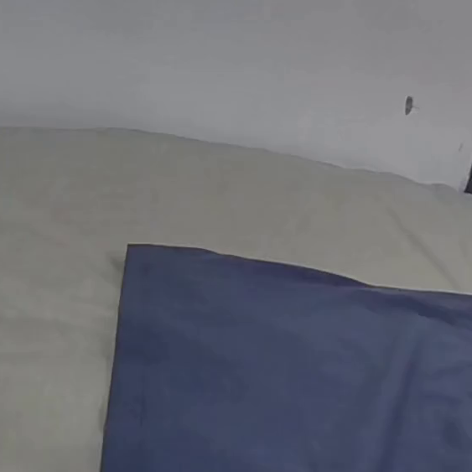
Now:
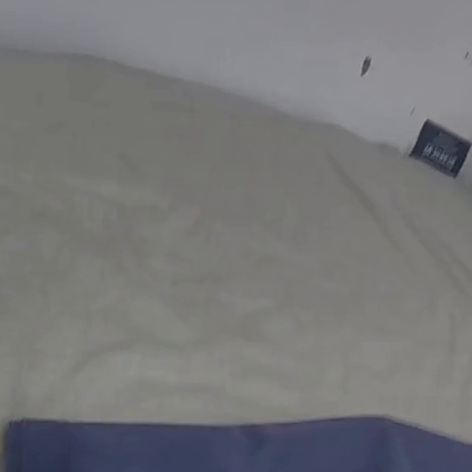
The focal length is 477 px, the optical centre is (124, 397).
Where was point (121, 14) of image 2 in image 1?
[154, 82]
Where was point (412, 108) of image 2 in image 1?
[460, 143]
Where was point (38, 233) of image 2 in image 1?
[103, 386]
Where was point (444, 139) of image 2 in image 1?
out of view
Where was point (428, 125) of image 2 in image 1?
out of view
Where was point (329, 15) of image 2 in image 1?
[365, 56]
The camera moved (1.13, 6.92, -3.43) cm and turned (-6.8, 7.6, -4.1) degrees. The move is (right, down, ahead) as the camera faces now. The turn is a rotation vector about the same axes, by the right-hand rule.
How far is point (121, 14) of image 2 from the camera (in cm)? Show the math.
Same point in image 1: (154, 82)
Lens distortion: too large to triangulate
Depth ≈ 80.7 cm
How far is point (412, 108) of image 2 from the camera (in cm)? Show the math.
Same point in image 1: (460, 143)
Lens distortion: too large to triangulate
Depth ≈ 91.4 cm
